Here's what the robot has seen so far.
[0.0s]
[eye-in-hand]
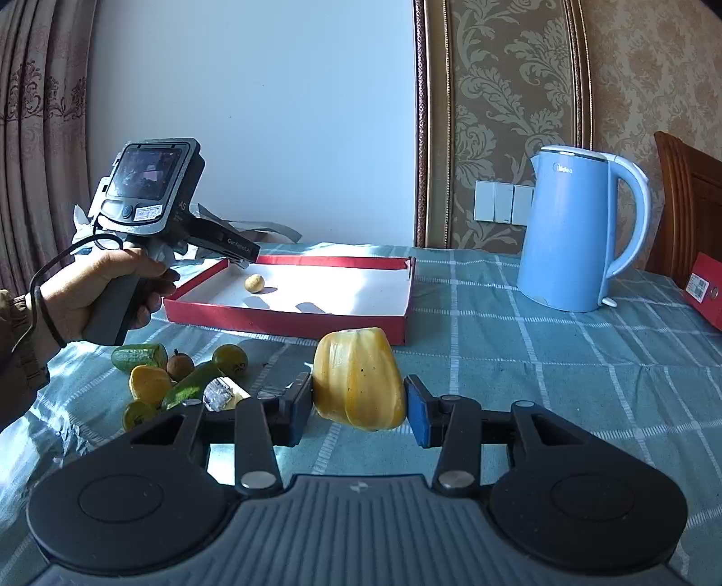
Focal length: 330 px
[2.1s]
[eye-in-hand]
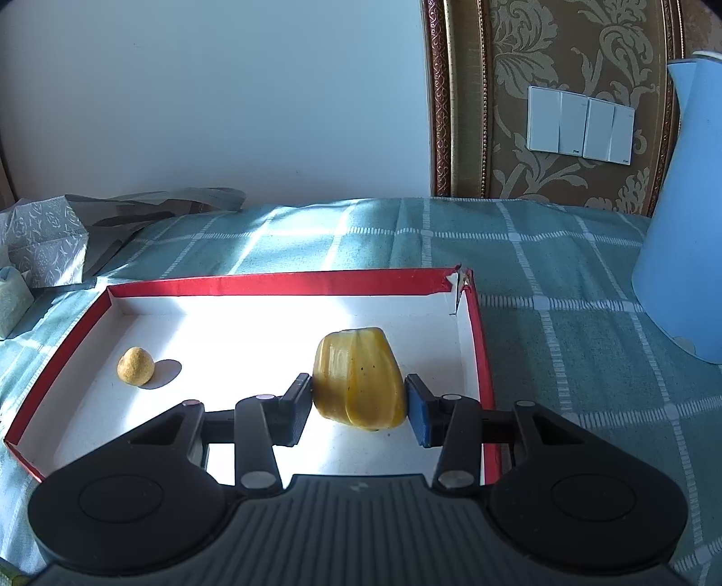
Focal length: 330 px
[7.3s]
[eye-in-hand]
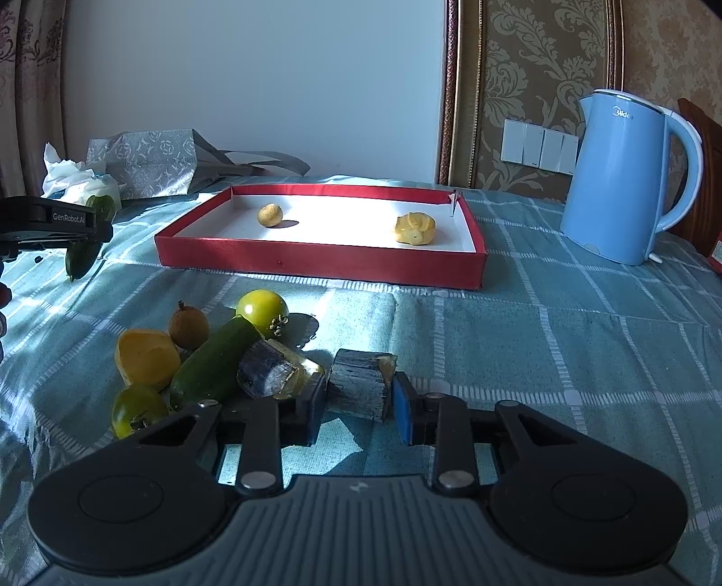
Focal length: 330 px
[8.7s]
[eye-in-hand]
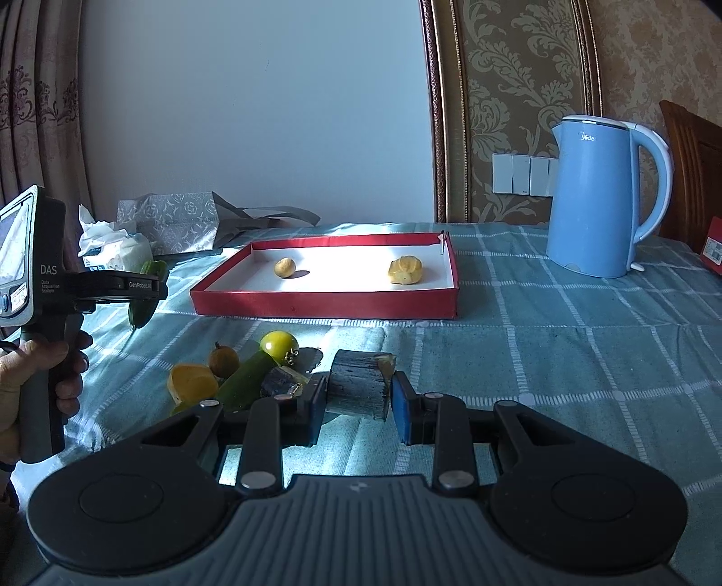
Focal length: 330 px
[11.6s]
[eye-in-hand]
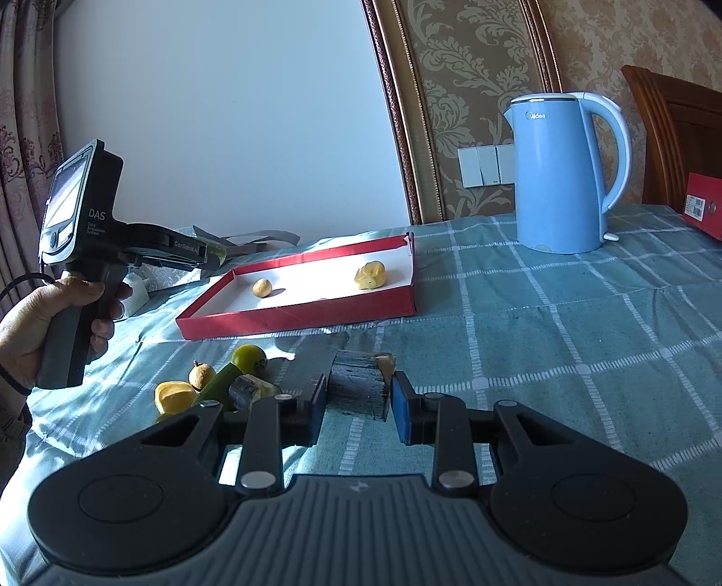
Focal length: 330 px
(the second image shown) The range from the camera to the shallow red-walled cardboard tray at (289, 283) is 9.4 inches.
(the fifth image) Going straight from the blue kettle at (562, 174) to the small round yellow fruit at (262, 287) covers 18.1 inches.
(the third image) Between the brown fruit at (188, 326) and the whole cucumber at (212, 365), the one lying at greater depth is the brown fruit.
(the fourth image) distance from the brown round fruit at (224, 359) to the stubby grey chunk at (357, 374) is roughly 7.4 inches
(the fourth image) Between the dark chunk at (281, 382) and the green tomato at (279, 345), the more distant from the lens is the green tomato.
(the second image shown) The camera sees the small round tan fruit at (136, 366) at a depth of 7.5 inches.
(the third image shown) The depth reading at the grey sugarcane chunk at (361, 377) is 5.4 inches.
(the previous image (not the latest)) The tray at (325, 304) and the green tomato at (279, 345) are 3.4 inches apart.
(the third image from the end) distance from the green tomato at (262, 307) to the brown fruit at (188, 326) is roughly 2.1 inches
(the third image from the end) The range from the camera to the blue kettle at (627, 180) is 12.3 inches.
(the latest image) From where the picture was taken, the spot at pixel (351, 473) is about 7.6 inches away.
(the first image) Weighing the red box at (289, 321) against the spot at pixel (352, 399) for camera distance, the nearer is the spot at pixel (352, 399).
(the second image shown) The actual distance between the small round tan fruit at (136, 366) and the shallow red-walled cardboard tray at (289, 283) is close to 5.0 inches.
